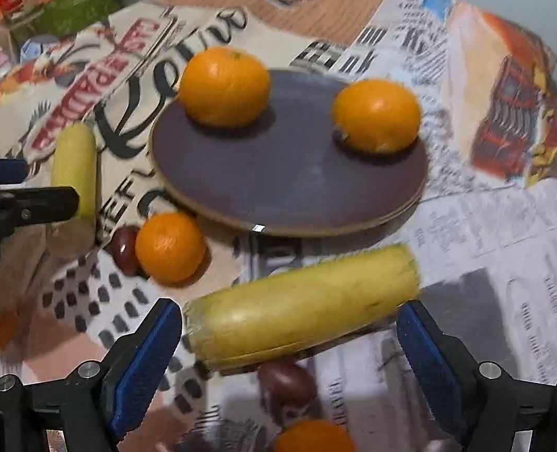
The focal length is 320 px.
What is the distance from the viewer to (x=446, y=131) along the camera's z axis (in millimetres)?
238

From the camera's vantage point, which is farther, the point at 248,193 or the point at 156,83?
the point at 156,83

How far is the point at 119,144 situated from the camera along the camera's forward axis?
0.235m

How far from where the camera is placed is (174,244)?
15.2cm

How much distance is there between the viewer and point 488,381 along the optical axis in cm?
6.1

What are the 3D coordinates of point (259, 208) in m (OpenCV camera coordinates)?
(-0.011, -0.010, 0.179)

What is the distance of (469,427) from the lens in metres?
0.054

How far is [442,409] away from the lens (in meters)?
0.067

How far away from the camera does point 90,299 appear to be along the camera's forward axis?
0.156m

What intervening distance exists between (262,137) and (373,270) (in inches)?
5.46

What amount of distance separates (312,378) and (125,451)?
95 mm

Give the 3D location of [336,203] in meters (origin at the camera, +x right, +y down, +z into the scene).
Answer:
(0.035, -0.013, 0.189)

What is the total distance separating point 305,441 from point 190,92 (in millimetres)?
214

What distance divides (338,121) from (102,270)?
178 mm

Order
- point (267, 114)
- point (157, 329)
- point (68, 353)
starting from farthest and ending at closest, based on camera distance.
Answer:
point (267, 114) > point (68, 353) > point (157, 329)

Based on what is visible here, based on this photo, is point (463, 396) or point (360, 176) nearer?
point (463, 396)

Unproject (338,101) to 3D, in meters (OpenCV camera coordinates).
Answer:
(0.041, -0.086, 0.209)

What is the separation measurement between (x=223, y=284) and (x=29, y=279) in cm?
13.6

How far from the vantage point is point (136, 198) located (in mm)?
198

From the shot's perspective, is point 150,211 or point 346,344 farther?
point 150,211

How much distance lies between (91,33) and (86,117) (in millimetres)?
171

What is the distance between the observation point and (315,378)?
0.139 metres

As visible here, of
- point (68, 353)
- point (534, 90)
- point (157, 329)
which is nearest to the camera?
point (157, 329)
